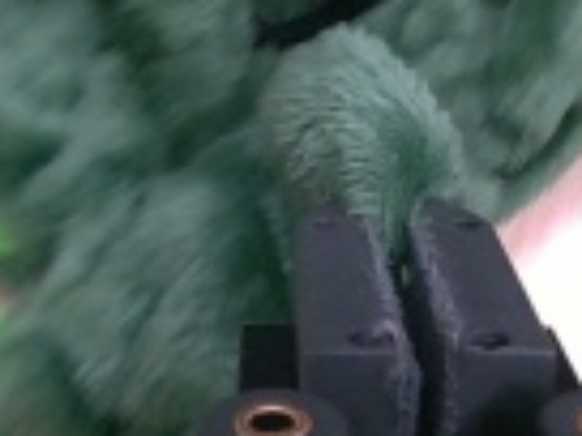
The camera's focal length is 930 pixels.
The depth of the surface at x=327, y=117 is 14 cm.
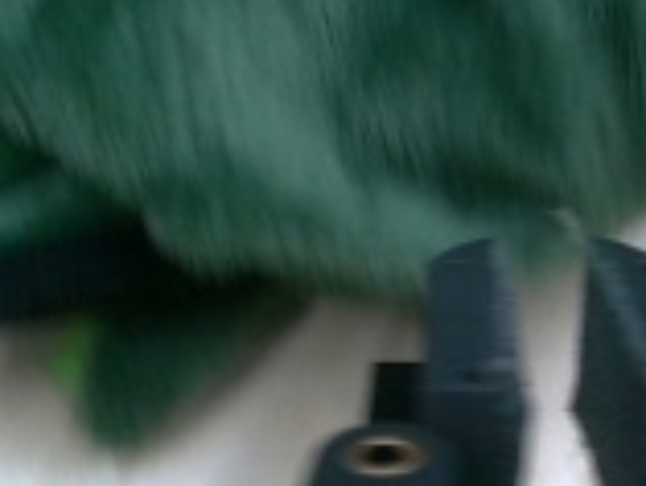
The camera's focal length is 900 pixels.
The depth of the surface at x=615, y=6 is 14 cm.
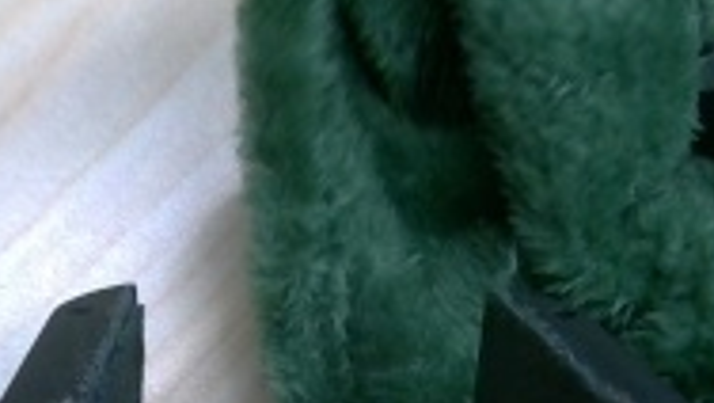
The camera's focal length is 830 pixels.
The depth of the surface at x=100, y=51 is 15 cm.
